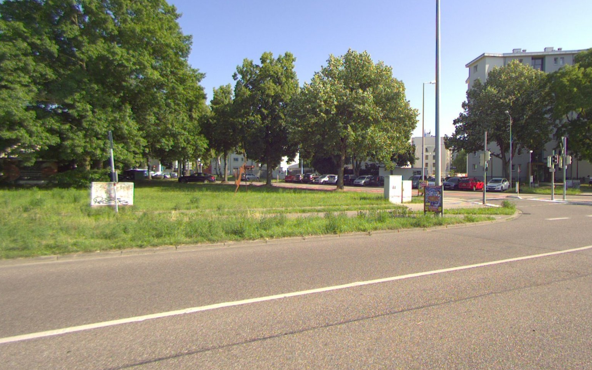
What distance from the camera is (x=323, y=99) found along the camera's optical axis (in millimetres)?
29261

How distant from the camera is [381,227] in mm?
10571

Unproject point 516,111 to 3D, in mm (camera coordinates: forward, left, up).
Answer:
(48204, -29676, 9387)

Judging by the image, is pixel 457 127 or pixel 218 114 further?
pixel 457 127

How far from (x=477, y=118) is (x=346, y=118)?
32.8 m

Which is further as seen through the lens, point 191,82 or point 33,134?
point 191,82

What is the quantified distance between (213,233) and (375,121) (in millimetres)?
23090

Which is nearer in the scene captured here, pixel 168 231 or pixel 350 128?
pixel 168 231

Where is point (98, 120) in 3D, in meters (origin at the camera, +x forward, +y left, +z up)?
(29.94, 14.93, 4.75)

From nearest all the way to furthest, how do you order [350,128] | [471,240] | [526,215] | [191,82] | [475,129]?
[471,240], [526,215], [350,128], [191,82], [475,129]

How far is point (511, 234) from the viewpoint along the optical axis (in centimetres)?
938

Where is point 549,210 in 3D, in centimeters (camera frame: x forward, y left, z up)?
(1609, -1136, -111)

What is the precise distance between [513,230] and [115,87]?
34.0 m

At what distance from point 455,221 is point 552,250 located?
475 cm

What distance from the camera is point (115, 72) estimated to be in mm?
31970

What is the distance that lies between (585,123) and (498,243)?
51734 mm

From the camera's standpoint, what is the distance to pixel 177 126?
36.2 meters

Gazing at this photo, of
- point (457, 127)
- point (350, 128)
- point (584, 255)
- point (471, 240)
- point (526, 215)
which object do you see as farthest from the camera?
point (457, 127)

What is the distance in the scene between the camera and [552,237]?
29.1ft

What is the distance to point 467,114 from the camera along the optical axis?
2177 inches

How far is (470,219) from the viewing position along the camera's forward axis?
1250cm

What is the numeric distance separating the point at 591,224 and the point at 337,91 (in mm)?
19940

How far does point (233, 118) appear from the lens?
148ft
